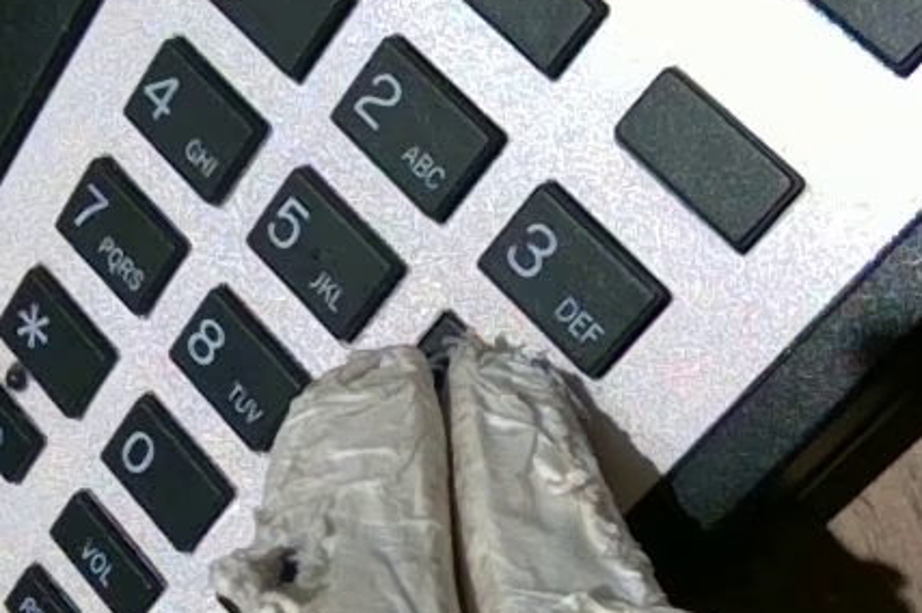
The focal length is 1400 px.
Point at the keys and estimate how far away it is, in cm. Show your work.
Location: (314, 244)
Edge pixels: (272, 202), (378, 307)
Size in pixels = √((378 - 272)² + (307 - 202)²) = 149 px
Physical size ≈ 1.5 cm
Distance from the camera = focal length × physical size / size in pixels = 1400 × 1.5 / 149 = 14.1 cm
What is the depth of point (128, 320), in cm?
14.9
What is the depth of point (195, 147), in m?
0.139
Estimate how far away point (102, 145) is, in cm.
14.7
